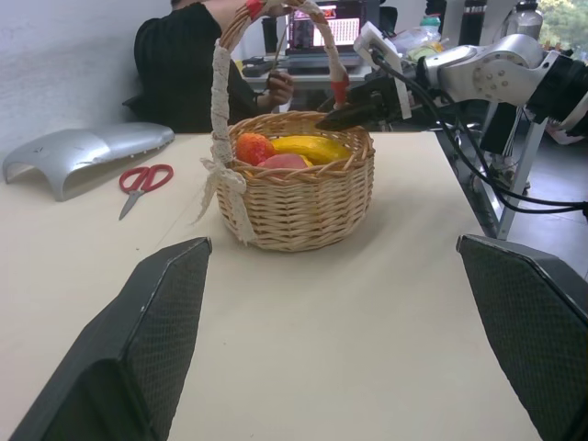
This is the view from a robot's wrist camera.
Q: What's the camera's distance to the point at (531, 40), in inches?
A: ~14.3 inches.
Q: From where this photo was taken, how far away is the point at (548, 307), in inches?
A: ~2.6 inches.
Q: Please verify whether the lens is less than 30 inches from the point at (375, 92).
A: Yep.
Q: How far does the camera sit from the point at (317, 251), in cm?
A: ~43.7 centimeters.
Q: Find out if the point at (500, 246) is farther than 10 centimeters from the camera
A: Nope.
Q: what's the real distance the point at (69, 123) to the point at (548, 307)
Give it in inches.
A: ~38.3 inches.
